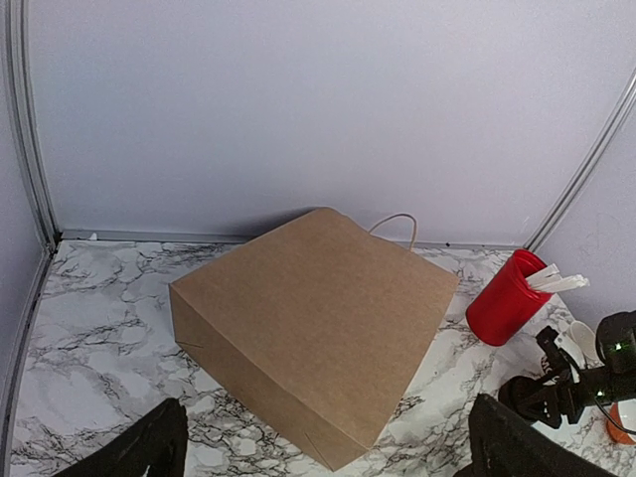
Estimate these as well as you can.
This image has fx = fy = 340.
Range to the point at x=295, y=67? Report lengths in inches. Roughly 16.4 in.
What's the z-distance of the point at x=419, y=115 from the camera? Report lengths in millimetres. 514 mm from the camera.
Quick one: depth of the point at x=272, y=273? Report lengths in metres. It's roughly 0.397 m from the lens.
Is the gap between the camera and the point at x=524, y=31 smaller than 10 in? No.
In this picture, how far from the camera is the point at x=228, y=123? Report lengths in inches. I'd estimate 17.7 in.
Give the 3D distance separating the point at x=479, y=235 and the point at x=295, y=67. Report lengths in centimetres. approx 61.7 cm
